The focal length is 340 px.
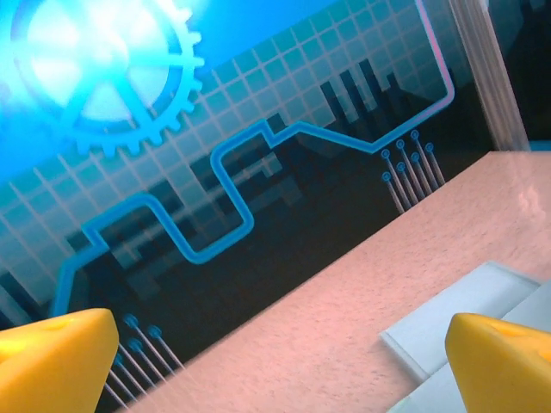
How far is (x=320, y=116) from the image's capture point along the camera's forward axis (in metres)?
0.593

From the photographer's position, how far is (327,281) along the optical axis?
23.24 inches

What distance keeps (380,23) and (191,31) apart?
13.26 inches

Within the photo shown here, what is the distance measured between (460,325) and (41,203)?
0.565 metres

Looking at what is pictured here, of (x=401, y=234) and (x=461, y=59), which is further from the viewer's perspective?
(x=461, y=59)

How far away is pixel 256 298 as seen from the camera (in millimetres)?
604

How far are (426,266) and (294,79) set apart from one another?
1.209ft

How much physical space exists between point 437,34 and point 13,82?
71.2 centimetres

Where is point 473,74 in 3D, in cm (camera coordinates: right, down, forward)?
(39.8, -26.4, 66.5)

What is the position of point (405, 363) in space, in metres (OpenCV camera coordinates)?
(0.128, 0.154, 0.325)

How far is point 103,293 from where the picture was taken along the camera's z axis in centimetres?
53.1

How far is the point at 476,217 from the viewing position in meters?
0.535

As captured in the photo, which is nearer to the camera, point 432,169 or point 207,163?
point 207,163

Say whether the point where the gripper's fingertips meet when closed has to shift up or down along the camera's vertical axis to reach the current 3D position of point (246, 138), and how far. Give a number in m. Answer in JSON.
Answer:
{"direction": "up", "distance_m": 0.148}

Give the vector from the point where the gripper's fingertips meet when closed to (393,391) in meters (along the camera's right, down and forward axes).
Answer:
(0.123, 0.161, 0.257)

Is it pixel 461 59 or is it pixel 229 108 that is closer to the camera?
pixel 229 108

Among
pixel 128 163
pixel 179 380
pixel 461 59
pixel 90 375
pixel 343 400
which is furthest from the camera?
pixel 461 59

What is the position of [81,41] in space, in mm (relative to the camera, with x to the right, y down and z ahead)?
(-277, -234, 472)

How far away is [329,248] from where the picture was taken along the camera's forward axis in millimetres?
631

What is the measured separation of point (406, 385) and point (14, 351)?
14.66 inches

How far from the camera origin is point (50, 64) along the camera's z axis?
467mm

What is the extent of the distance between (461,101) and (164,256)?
2.102 ft

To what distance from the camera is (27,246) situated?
19.41 inches

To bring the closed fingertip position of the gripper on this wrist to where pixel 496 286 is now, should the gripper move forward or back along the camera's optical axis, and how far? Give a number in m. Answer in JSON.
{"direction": "forward", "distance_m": 0.253}

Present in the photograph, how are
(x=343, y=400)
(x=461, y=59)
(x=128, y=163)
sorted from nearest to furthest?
(x=343, y=400) → (x=128, y=163) → (x=461, y=59)

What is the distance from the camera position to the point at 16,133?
0.469 meters

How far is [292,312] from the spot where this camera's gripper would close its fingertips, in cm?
49.4
